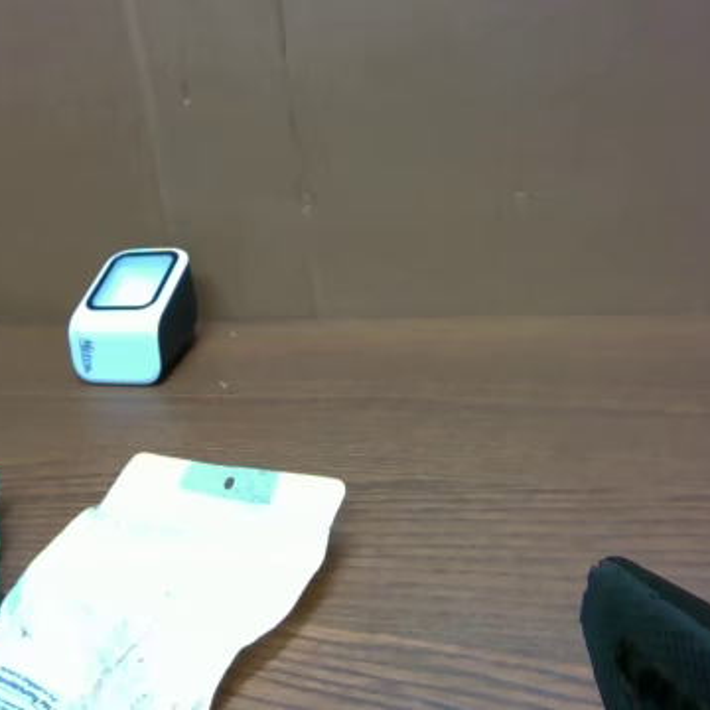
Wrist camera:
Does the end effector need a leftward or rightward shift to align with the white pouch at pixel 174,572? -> left
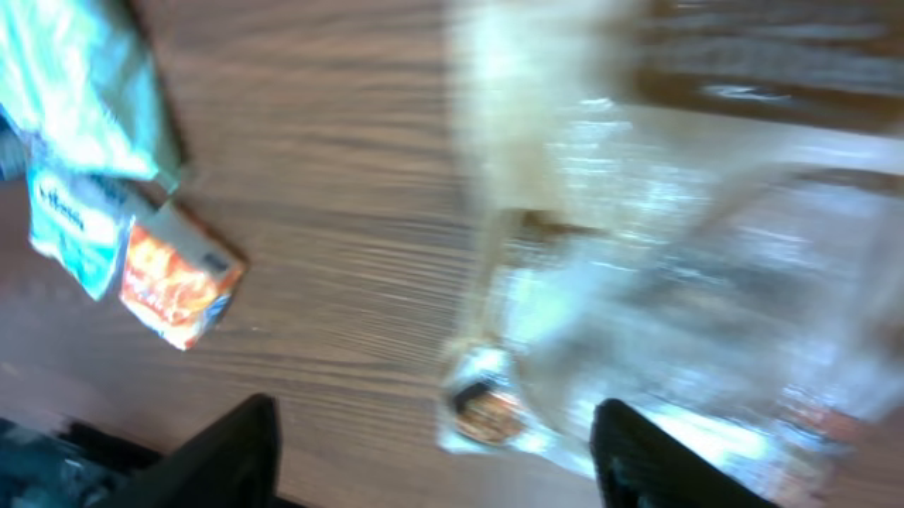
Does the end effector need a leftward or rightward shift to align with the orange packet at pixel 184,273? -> left
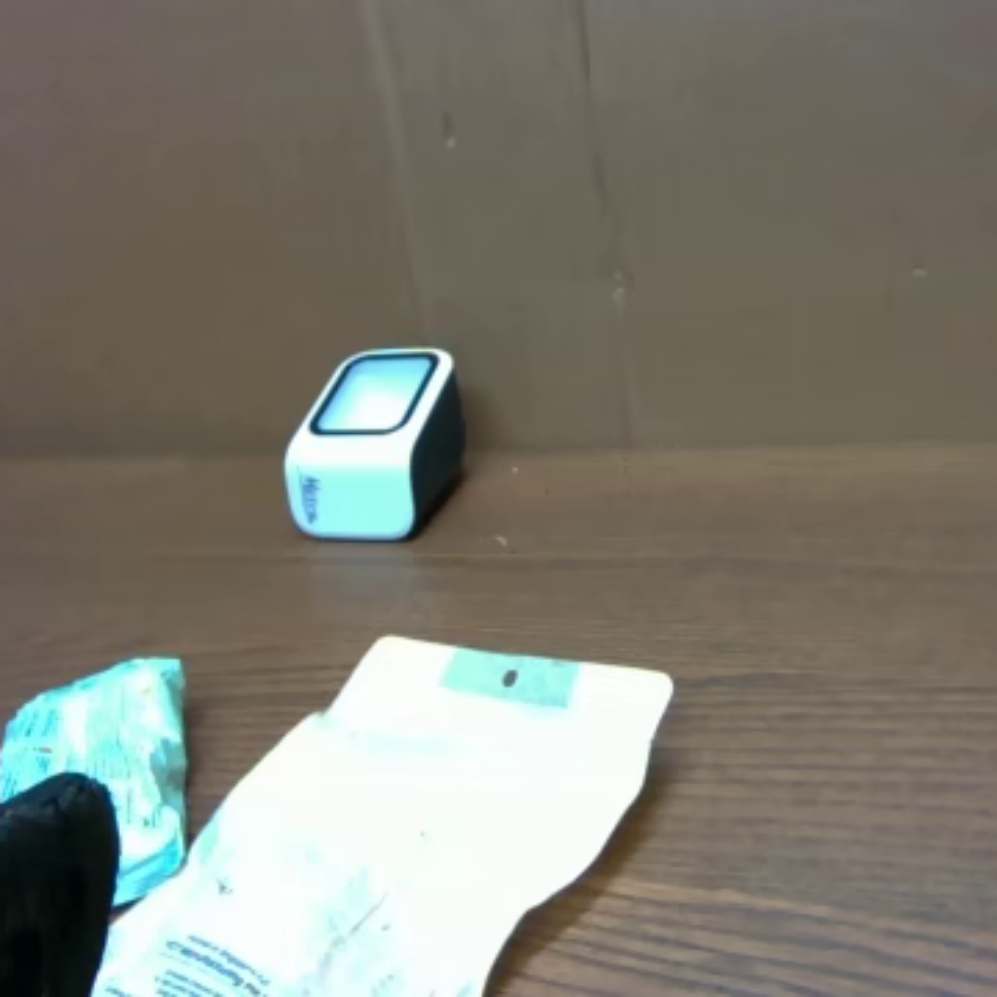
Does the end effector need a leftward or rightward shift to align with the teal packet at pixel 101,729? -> left
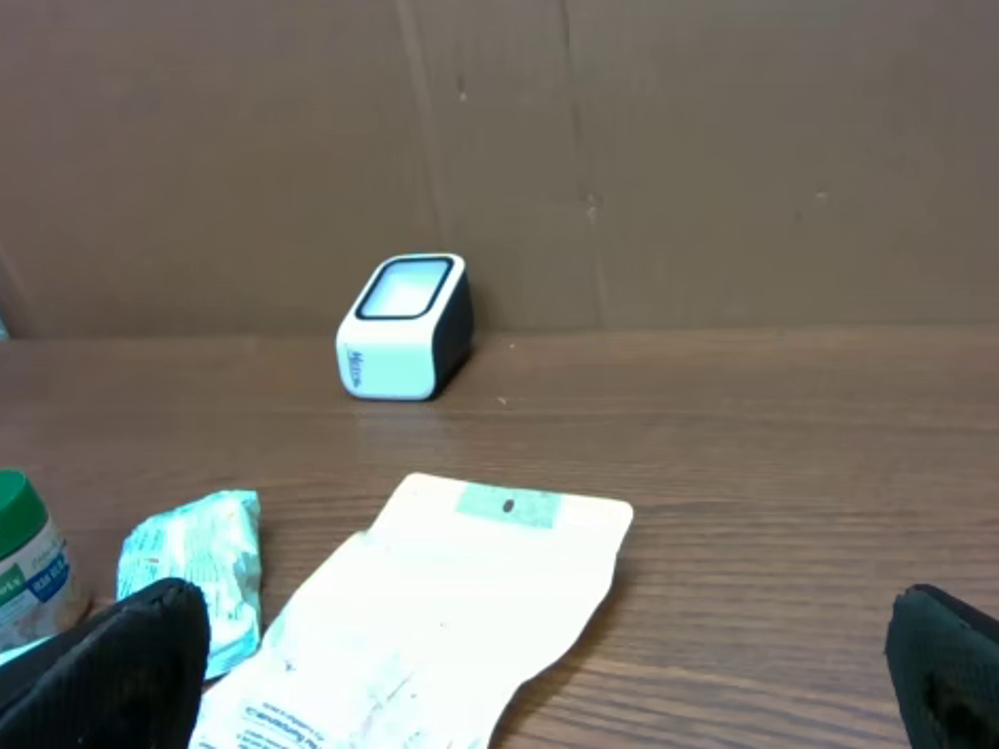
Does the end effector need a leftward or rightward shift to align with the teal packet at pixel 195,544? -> left
